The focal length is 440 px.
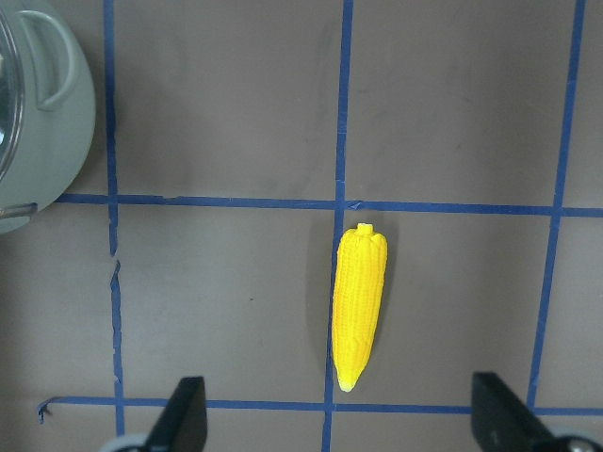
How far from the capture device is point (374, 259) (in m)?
0.434

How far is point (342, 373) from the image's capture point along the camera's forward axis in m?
0.464

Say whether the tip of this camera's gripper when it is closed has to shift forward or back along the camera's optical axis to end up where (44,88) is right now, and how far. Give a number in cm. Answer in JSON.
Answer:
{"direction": "forward", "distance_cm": 17.5}

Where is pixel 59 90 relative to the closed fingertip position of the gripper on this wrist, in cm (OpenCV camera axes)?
(-19.9, -16.3, 17.5)

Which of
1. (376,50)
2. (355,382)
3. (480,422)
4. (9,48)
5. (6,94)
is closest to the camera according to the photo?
(480,422)

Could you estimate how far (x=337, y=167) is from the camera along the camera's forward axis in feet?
1.510

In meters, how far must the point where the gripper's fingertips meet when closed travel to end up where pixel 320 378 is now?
0.360

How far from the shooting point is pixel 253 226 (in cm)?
47.1

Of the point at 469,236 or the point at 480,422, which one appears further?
the point at 469,236

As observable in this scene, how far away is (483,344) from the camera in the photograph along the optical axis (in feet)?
1.622

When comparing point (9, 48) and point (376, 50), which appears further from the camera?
point (376, 50)

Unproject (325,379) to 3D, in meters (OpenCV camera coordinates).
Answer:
(0.026, 0.175, 0.502)

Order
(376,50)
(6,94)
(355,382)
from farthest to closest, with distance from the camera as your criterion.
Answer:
(355,382) > (376,50) > (6,94)

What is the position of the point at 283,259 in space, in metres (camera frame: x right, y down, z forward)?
(-0.021, 0.035, 0.477)

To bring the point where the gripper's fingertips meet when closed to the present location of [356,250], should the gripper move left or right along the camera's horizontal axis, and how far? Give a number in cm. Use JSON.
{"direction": "right", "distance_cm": 4.1}

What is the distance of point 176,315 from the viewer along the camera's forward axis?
0.488m

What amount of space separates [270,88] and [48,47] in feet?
0.648

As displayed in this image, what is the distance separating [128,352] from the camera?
0.496 m

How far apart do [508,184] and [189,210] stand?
0.340 m

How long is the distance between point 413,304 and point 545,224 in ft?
0.542

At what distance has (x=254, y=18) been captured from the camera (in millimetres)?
435

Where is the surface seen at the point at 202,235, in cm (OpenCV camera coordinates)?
(-10.9, 0.9, 47.2)

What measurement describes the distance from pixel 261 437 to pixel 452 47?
0.479 m

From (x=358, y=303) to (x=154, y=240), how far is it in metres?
0.227

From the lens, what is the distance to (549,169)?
460mm

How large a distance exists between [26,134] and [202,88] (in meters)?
0.171

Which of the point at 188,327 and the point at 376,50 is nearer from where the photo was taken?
the point at 376,50
